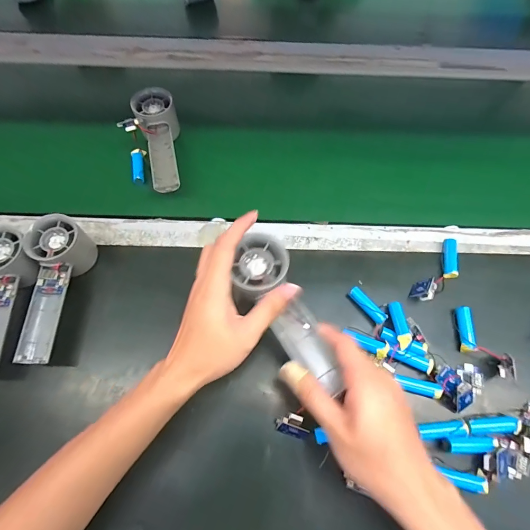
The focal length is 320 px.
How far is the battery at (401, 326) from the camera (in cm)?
36.0
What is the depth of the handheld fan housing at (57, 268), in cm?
35.8
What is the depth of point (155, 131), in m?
0.425
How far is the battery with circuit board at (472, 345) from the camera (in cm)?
36.0
